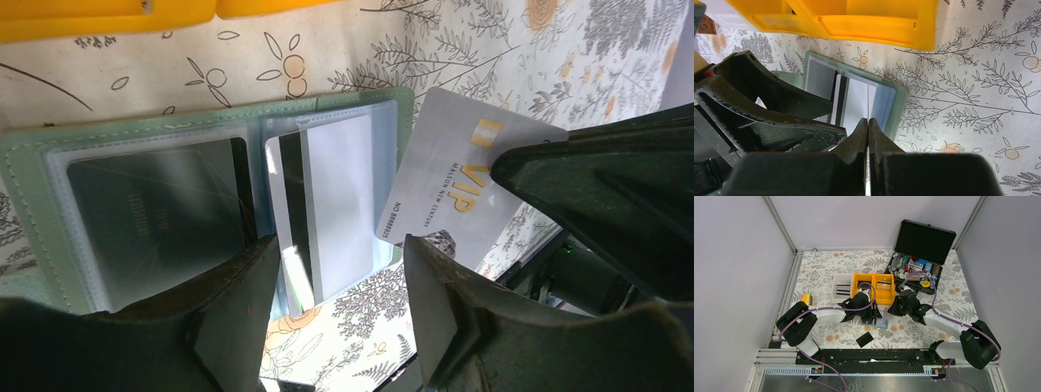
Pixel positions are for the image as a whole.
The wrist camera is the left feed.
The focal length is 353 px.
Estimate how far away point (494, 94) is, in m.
0.23
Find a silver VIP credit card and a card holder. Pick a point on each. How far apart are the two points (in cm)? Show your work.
Silver VIP credit card: at (457, 179), depth ≈ 14.9 cm
Card holder: at (164, 122), depth ≈ 11.6 cm
Gap across the image ≈ 10.9 cm
Depth gap = 14.9 - 11.6 = 3.3 cm
Straight-line distance = √(gap across the image² + depth gap²) = √(10.9² + 3.3²) = 11.4 cm
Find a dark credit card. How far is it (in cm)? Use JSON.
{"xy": [156, 221], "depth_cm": 12.3}
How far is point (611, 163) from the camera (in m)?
0.12
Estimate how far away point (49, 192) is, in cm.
10.3
